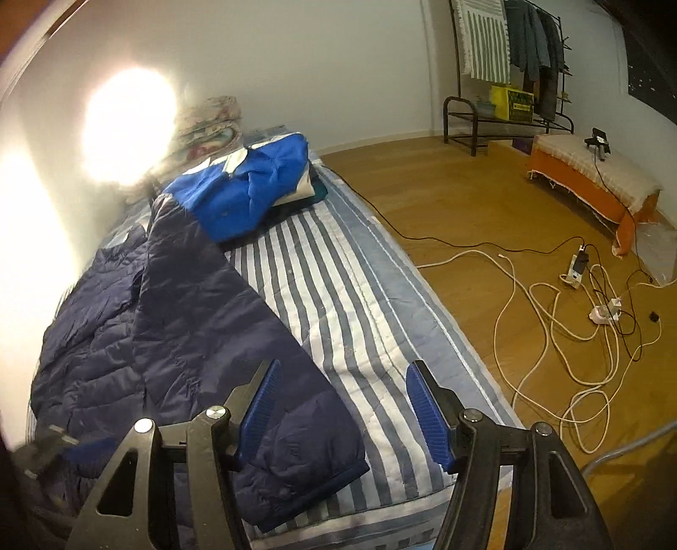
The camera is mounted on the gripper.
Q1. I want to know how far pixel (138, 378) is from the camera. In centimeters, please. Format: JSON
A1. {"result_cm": 25.0}

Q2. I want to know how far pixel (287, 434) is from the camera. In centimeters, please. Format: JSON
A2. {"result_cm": 19.7}

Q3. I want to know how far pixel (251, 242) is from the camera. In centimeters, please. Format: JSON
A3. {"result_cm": 41.3}

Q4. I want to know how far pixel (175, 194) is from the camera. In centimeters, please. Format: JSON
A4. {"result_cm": 41.6}

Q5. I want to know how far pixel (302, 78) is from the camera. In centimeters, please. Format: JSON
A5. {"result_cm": 119.4}

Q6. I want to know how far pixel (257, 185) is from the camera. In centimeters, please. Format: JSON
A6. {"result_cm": 38.9}

